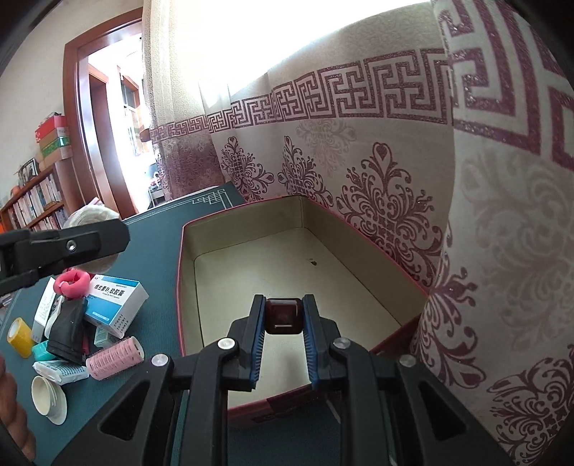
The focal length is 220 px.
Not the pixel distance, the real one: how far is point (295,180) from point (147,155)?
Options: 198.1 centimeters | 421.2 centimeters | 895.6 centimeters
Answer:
421.2 centimeters
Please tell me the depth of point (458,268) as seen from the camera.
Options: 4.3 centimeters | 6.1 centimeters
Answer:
6.1 centimeters
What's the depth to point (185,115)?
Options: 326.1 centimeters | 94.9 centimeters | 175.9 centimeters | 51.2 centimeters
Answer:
51.2 centimeters
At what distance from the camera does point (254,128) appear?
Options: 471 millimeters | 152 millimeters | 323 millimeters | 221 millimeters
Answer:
323 millimeters
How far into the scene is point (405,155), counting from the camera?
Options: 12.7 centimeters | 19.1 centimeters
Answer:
12.7 centimeters
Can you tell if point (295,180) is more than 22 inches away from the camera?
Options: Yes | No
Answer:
No
